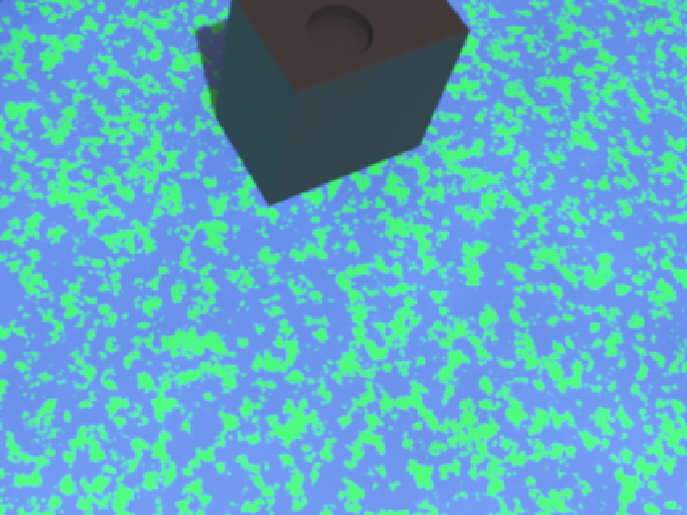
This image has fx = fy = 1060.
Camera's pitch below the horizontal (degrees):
59
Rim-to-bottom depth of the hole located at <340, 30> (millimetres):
5
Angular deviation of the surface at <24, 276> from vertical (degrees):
90
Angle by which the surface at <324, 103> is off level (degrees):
90
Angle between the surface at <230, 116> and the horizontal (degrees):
90
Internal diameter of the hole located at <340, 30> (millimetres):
23
